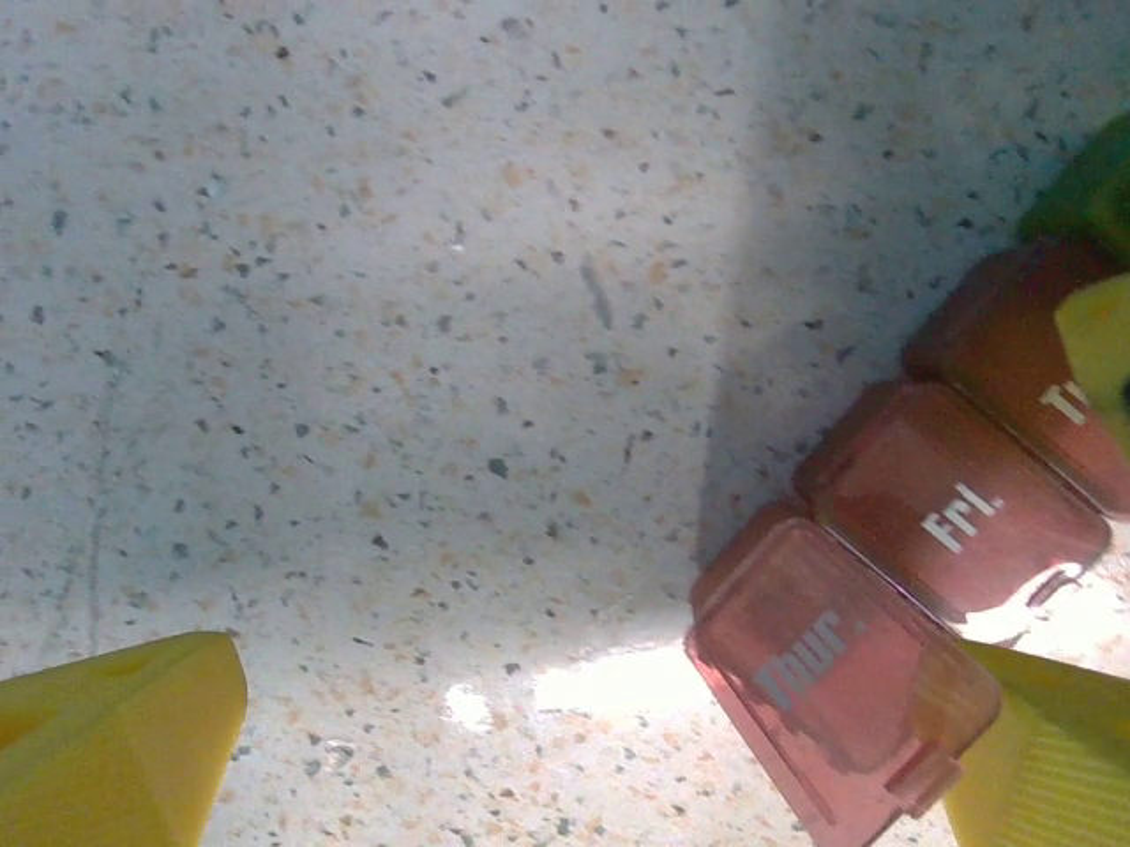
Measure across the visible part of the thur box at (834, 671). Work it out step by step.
Actual size: about 3.5 cm
Edges: (753, 753), (905, 601)
Size in the image = sqrt((905 - 753)^2 + (753 - 601)^2) = 215 px
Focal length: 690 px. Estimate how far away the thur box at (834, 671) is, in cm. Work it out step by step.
Depth = focal length * actual size / size in the image = 690 * 3.5 / 215 = 11.2 cm
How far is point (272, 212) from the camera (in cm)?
12.8
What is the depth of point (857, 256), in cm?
12.2
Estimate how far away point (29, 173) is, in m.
0.131
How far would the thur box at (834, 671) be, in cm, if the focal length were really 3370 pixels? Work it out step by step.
Depth = focal length * actual size / size in the image = 3370 * 3.5 / 215 = 54.9 cm
